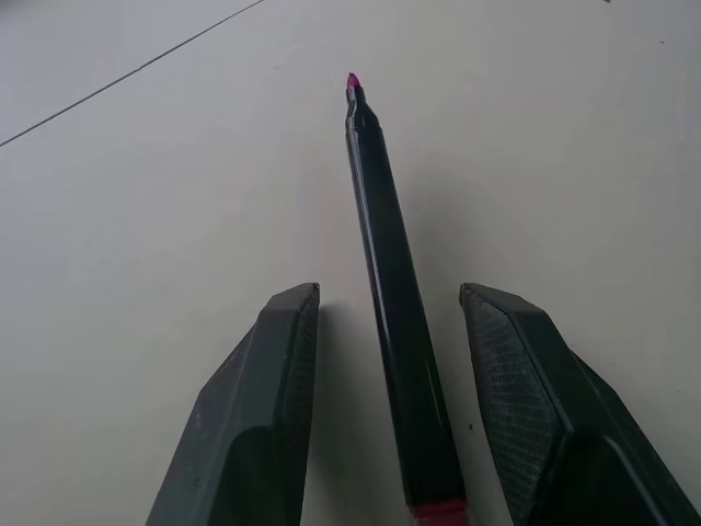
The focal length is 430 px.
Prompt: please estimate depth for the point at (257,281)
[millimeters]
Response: 108

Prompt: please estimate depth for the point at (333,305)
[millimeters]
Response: 104

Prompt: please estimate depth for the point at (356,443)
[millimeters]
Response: 88

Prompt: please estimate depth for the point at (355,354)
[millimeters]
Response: 97

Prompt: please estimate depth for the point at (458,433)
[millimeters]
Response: 88

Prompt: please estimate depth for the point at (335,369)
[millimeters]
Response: 96

